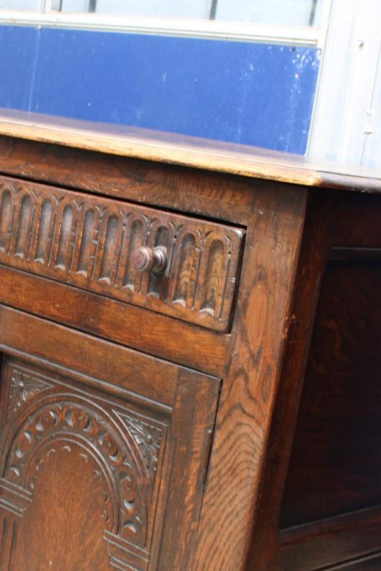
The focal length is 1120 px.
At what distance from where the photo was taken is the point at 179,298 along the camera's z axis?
1.47 m

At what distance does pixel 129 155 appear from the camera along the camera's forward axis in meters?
1.48

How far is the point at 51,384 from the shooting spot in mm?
1656

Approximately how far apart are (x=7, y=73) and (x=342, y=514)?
1.88m

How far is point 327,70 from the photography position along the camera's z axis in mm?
2281

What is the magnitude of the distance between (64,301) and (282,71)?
964mm

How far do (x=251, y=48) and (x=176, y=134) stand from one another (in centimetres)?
27

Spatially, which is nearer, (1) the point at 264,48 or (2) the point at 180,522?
(2) the point at 180,522

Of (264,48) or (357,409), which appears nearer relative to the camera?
(357,409)

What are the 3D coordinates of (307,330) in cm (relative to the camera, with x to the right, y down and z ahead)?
(14, 6, 138)

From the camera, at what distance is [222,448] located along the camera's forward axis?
4.66 ft

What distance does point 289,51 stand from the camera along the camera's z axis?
2367mm

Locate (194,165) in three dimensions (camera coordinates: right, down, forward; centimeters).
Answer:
(0, -15, 140)

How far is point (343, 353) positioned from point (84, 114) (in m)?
1.51

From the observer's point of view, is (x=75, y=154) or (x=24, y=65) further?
(x=24, y=65)

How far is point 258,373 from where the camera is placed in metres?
1.38

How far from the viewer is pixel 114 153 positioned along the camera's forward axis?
1.50m

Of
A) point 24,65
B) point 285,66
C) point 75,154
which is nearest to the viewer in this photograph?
point 75,154

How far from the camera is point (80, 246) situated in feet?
5.21

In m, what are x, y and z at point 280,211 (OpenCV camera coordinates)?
(0.11, -0.09, 1.35)

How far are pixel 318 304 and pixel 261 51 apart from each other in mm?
1137

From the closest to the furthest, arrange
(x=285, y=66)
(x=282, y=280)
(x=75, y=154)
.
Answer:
(x=282, y=280), (x=75, y=154), (x=285, y=66)

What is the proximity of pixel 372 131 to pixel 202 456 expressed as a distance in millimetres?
961
